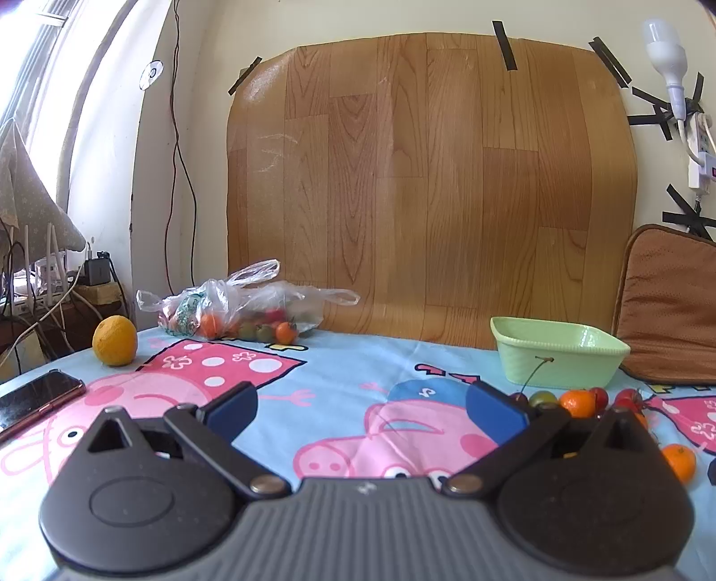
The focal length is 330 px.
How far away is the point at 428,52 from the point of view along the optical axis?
44.4cm

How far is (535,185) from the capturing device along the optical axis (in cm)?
43.4

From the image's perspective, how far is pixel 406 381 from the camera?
13.61 inches

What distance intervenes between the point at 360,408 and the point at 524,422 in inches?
8.06

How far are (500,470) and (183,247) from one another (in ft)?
2.537

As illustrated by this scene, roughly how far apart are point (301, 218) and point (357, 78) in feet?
0.915

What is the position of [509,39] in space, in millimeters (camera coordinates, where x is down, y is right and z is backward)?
(-468, 248, -399)

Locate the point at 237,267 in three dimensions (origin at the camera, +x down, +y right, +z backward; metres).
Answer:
(-0.083, -0.265, -0.649)

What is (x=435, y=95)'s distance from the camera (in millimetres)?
459

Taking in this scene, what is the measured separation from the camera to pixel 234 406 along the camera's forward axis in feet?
0.368

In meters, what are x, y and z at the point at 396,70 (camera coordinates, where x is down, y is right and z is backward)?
(-0.407, 0.052, -0.466)

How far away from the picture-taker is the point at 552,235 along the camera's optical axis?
450 mm

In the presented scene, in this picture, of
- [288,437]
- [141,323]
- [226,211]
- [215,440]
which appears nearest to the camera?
[215,440]

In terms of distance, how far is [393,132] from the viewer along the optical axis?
0.495 metres

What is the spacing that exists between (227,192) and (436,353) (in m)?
0.522

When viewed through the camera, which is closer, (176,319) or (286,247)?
(176,319)

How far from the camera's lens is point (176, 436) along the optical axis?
7.6 cm

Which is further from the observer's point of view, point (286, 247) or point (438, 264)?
point (286, 247)

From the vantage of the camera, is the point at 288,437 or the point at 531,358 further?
the point at 531,358

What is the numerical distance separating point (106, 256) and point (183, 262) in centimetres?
19.6

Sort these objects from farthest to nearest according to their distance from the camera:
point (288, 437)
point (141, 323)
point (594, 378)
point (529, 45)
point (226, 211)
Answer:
point (226, 211) > point (141, 323) > point (529, 45) > point (594, 378) > point (288, 437)

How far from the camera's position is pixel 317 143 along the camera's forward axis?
0.538 metres

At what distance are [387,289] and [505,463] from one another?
500 mm
